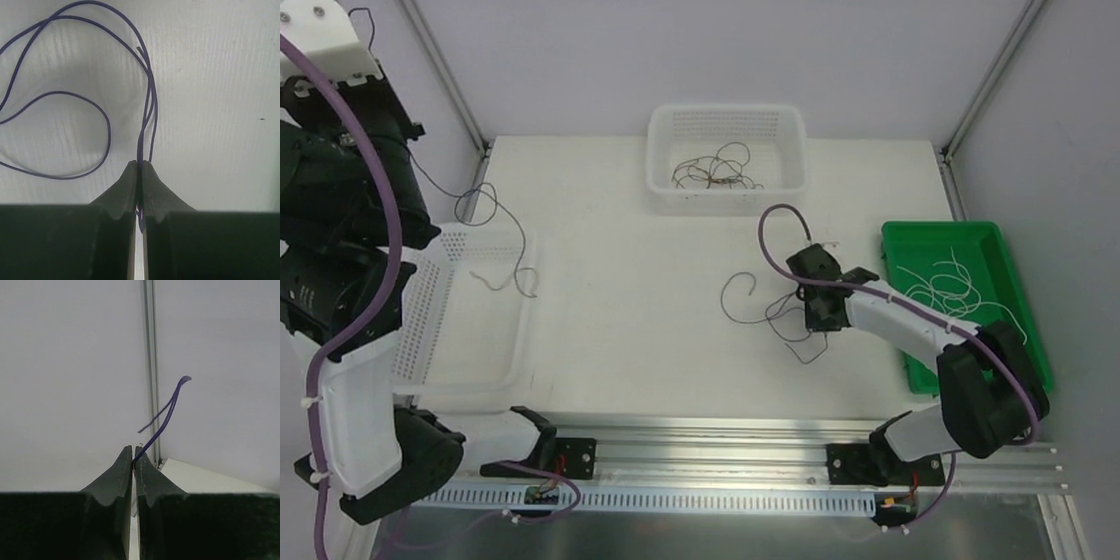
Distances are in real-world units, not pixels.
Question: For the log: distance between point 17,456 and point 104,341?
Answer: 12 inches

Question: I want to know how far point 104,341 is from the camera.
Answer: 20 inches

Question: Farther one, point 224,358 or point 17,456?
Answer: point 224,358

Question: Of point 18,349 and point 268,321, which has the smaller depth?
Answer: point 18,349

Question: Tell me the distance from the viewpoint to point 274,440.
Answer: 28 inches

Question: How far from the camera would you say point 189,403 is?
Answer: 30 inches

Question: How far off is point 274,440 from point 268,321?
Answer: 14 inches

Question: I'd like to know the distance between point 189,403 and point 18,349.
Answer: 22 inches

